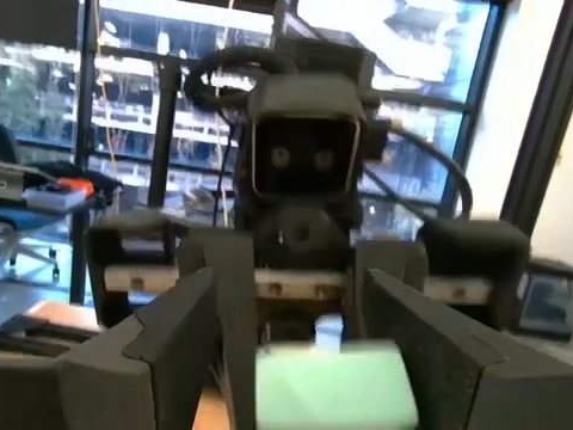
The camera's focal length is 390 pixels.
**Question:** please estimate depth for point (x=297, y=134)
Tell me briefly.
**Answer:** It's roughly 16.8 cm from the lens.

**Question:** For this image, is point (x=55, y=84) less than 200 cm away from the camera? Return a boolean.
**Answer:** False

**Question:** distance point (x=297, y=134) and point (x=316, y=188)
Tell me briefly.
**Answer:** Just about 2.9 cm.

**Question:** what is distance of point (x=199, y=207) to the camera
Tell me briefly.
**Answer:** Its depth is about 113.0 cm.

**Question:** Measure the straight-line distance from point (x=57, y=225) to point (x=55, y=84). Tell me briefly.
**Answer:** Somewhere around 119.1 cm.

